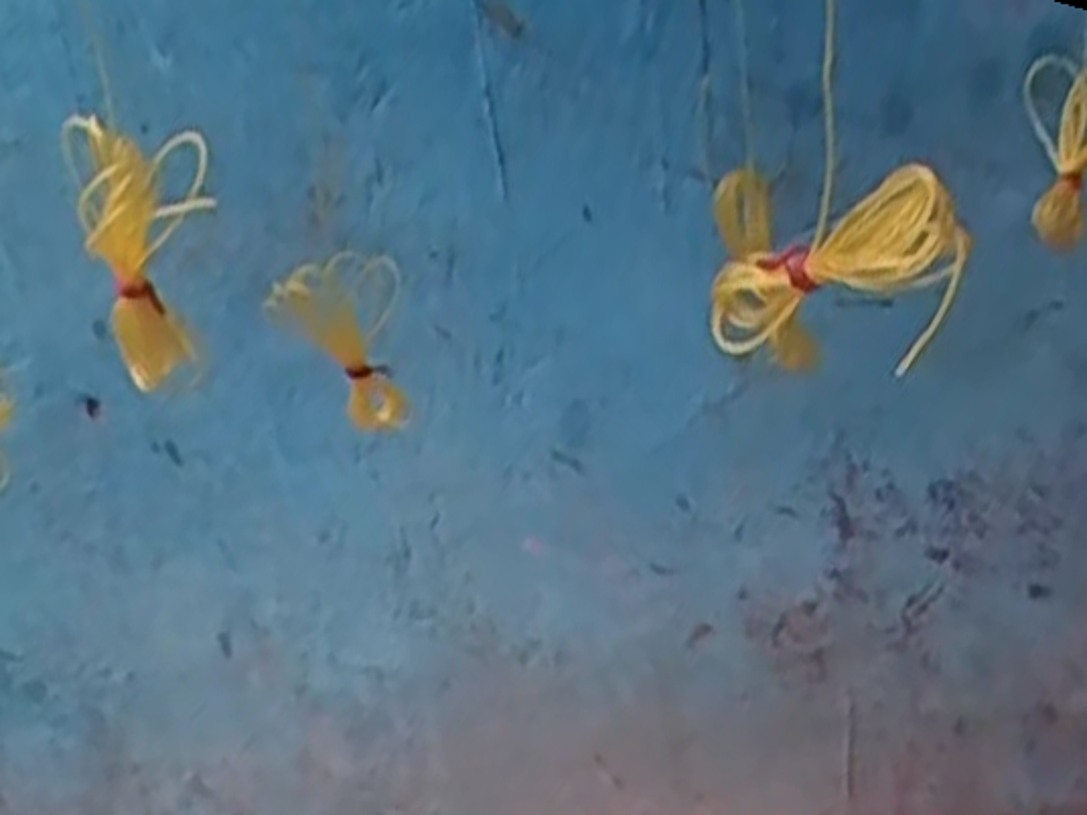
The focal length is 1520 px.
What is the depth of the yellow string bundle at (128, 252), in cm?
43.3
